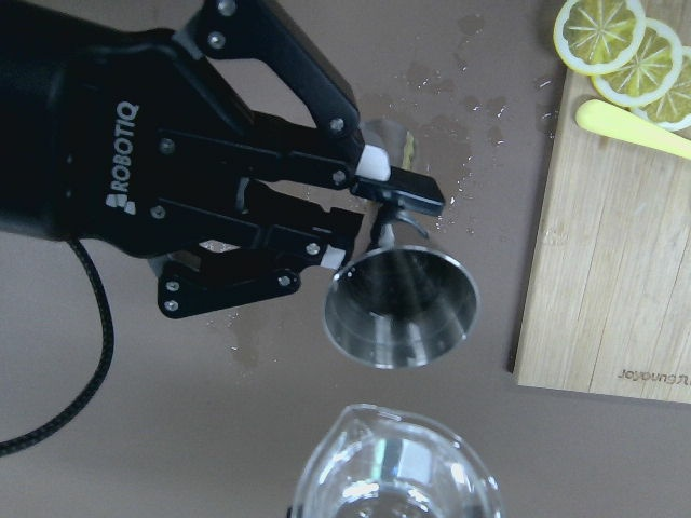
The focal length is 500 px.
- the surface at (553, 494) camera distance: 0.515 m
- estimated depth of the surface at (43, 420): 0.576 m
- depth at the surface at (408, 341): 0.199 m
